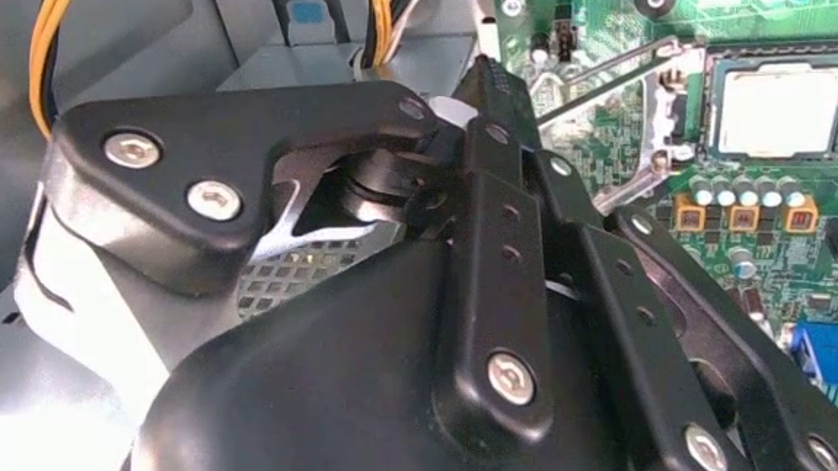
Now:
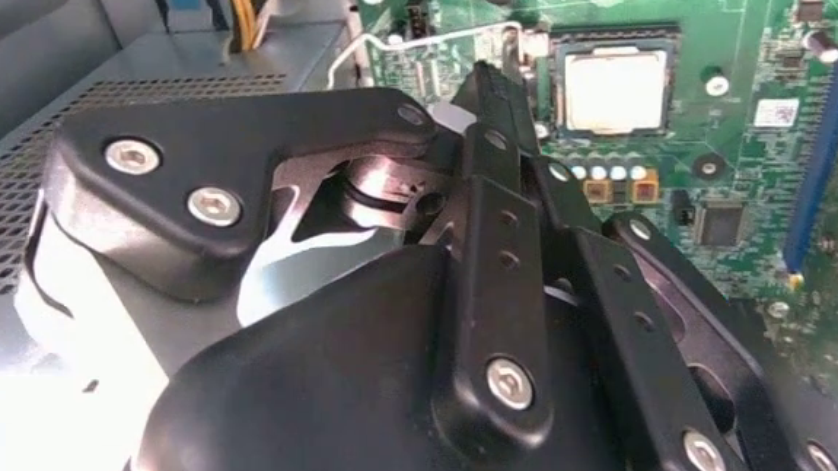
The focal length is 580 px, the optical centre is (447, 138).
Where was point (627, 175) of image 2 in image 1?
[782, 202]
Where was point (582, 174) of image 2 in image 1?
[730, 199]
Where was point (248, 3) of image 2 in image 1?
[388, 14]
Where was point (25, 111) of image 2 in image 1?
hidden
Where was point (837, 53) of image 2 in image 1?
out of view
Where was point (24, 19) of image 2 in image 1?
[154, 34]
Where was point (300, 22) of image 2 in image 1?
[428, 34]
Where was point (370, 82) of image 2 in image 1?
hidden
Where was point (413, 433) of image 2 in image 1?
on the gripper
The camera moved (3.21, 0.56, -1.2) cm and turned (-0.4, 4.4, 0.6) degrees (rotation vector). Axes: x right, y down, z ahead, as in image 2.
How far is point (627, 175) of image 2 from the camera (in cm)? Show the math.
Same point in image 1: (782, 202)
Lens distortion: small
With the camera's turn undone = (782, 202) rotated by (0.4, -4.4, -0.6) degrees = (725, 192)
Shift in x = 725 - 627 = 98 px
Pixels from centre = 725 - 447 = 278 px
Depth = (focal length · move right - pixels from centre · move ahead) / shift = (580 · 3.21 - 278 · (-1.2)) / 98 = (1861.8 - (-333.6)) / 98 = 2195.4 / 98 = 22.4 cm
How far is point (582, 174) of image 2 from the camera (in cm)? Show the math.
Same point in image 1: (730, 199)
Lens distortion: small
With the camera's turn undone = (730, 199) rotated by (0.4, -4.4, -0.6) degrees = (677, 190)
Shift in x = 677 - 582 = 95 px
Pixels from centre = 677 - 447 = 230 px
Depth = (focal length · move right - pixels from centre · move ahead) / shift = (580 · 3.21 - 230 · (-1.2)) / 95 = (1861.8 - (-276)) / 95 = 2137.8 / 95 = 22.5 cm
